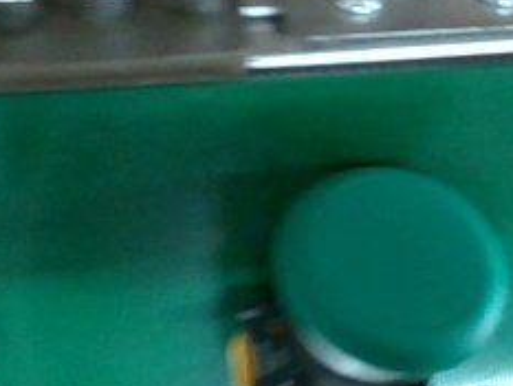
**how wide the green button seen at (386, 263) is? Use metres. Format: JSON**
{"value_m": 0.043}

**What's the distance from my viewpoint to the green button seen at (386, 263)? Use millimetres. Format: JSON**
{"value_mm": 152}

